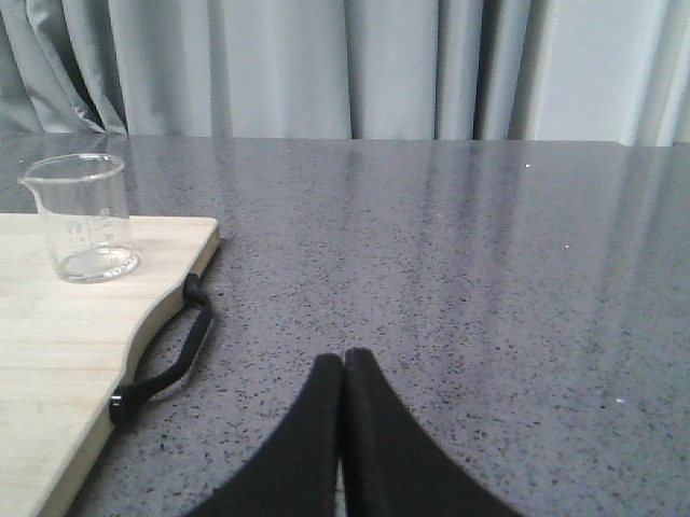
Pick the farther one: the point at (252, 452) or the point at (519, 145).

The point at (519, 145)

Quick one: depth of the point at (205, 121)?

0.71 meters

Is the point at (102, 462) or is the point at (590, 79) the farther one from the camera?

The point at (590, 79)

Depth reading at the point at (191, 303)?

0.31 meters

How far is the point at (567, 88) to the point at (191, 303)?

0.57 meters

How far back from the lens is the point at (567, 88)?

0.68 meters

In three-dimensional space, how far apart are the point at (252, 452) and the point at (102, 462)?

0.06 meters

